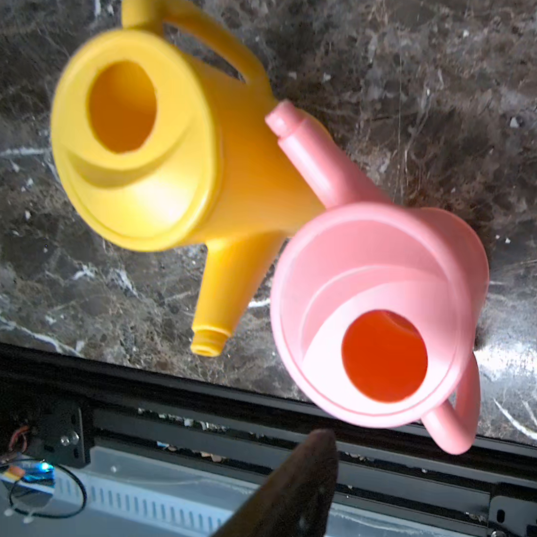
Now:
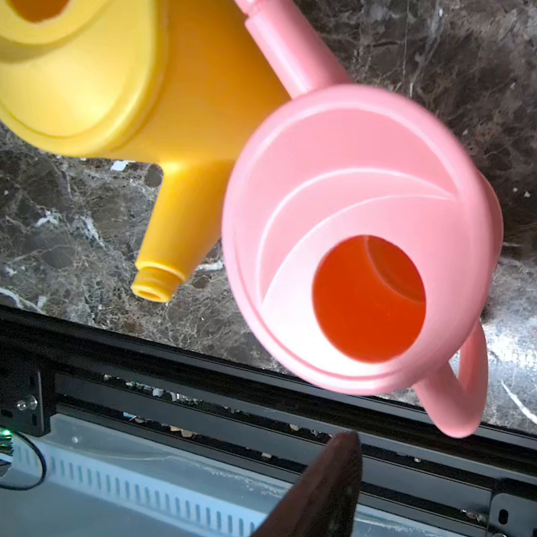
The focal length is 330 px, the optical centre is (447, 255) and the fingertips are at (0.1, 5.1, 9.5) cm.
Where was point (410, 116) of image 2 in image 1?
[411, 225]
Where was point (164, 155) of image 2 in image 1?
[212, 238]
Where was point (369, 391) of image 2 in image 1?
[386, 425]
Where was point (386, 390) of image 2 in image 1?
[400, 423]
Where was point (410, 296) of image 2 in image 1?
[414, 344]
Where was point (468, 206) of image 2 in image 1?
[454, 286]
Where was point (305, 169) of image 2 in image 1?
[335, 266]
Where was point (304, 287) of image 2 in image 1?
[335, 348]
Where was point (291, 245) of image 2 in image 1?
[325, 318]
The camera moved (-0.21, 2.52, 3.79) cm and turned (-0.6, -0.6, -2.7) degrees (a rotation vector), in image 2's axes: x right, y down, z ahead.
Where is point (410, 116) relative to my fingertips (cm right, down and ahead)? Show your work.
Match in image 1: (411, 225)
Lens distortion: small
Corrected for the turn = (411, 225) rotated by (0.6, 0.6, 2.7) degrees = (416, 220)
Disparity in y = 220 − 116 = 104 px
Pixels from centre = 220 − 255 = -35 px
Depth = (focal length × move down − pixels from centre × move ahead) / disparity = (330 × 2.52 − (-35) × 3.79) / 104 = (831.6 − (-132.65)) / 104 = 964.25 / 104 = 9.3 cm
Right of the camera ≈ -1.0 cm
Down from the camera ≈ -3.7 cm
Offset = (right, down, depth) − fingertips = (-1.0, -3.7, 9.3) − (0.1, 5.1, 9.5) = (-1.1, -8.8, -0.2) cm
Would the fingertips close on that exact spot? no
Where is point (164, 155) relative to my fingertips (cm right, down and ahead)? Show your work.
Match in image 1: (212, 238)
Lens distortion: small
Corrected for the turn = (212, 238) rotated by (0.6, 0.6, 2.7) degrees = (218, 224)
Disparity in y = 224 − 155 = 69 px
Pixels from centre = 224 − 255 = -31 px
Depth = (focal length × move down − pixels from centre × move ahead) / disparity = (330 × 2.52 − (-31) × 3.79) / 69 = (831.6 − (-117.49)) / 69 = 949.09 / 69 = 13.8 cm
Right of the camera ≈ -11.9 cm
Down from the camera ≈ -4.0 cm
Offset = (right, down, depth) − fingertips = (-11.9, -4.0, 13.8) − (0.1, 5.1, 9.5) = (-12.0, -9.1, 4.3) cm
Would the fingertips close on that exact spot? no
